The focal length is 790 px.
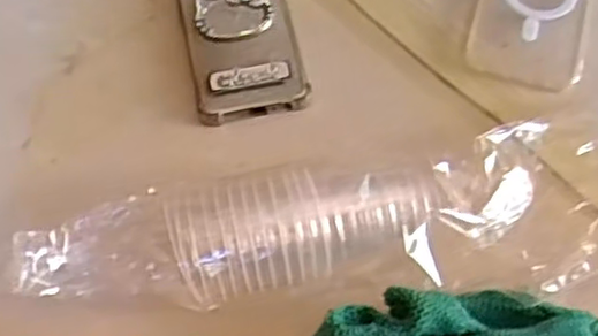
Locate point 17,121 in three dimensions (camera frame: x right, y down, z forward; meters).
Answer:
(-0.184, -0.030, 0.548)

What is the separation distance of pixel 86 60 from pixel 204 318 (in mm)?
214

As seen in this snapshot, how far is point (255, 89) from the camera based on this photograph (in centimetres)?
54.1

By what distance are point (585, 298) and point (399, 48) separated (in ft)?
0.737

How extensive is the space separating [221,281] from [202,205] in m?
0.043

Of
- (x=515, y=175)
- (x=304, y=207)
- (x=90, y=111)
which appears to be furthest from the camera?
(x=90, y=111)

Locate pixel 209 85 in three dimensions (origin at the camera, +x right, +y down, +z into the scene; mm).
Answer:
(-59, -55, 544)

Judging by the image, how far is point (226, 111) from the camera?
538 mm

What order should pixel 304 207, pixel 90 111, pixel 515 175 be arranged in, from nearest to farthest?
pixel 304 207 < pixel 515 175 < pixel 90 111

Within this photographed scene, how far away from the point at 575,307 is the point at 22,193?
34.9cm

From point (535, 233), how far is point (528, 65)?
0.474 ft

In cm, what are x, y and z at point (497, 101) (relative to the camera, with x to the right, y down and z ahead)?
(13.6, -4.6, 53.8)

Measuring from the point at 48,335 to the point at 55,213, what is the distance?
0.081m

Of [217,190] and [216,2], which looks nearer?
[217,190]

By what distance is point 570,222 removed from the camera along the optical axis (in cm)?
45.7

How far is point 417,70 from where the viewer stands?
56.3cm

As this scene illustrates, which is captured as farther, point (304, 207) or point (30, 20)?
point (30, 20)

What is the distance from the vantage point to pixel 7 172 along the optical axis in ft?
1.735

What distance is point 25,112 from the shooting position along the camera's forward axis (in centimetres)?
55.2

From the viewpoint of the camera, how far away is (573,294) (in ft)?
1.482

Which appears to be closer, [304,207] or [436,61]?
[304,207]

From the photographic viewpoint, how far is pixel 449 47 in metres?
0.570

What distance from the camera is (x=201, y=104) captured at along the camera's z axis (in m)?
0.541
